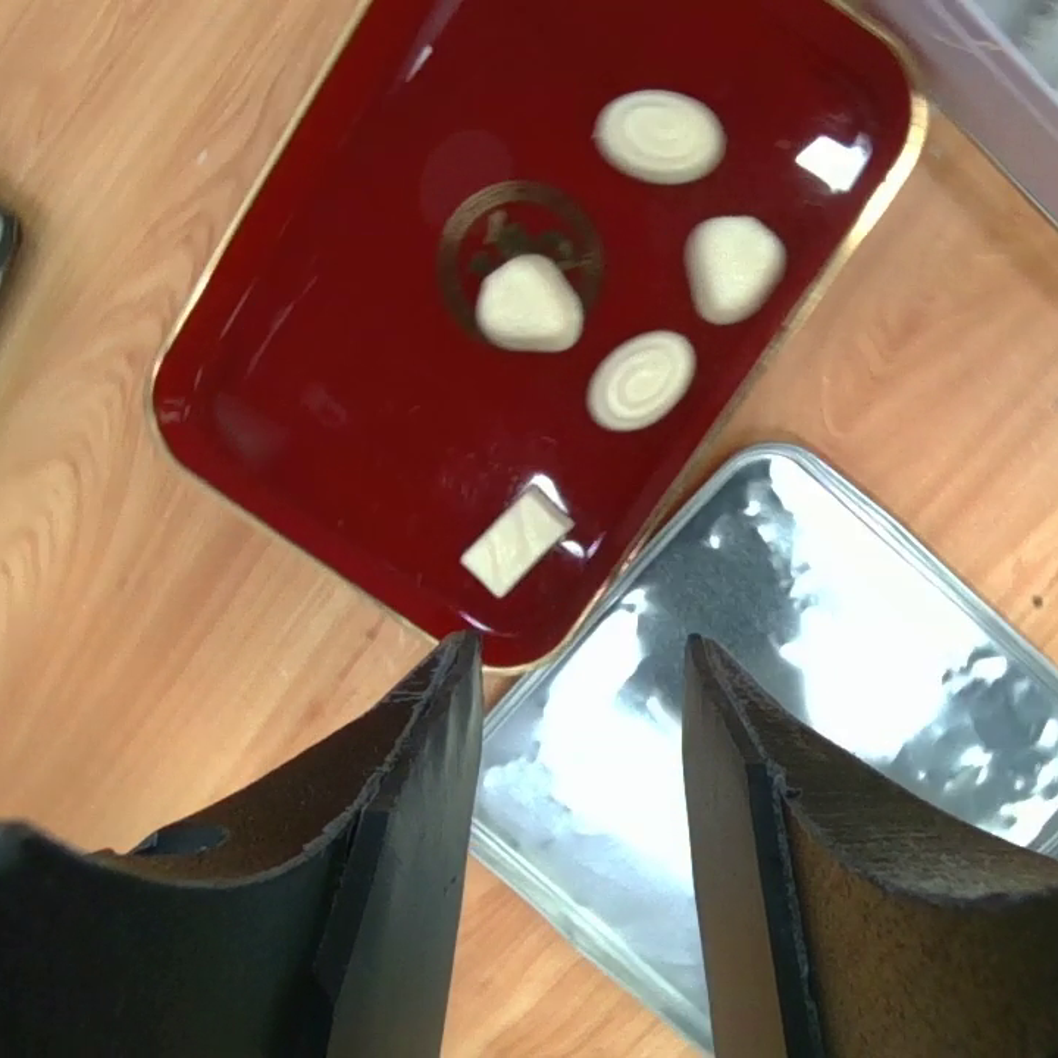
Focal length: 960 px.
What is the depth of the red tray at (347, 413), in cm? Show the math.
Real size ≈ 16.4 cm
Opposite edges: (314, 101), (736, 392)
Apparent size = √((736 - 314)² + (392 - 101)²) = 513 px
Depth = focal length · real size / apparent size = 960 · 16.4 / 513 = 30.7 cm
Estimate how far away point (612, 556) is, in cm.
32.0
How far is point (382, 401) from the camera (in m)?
0.330
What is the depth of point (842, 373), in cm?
32.0
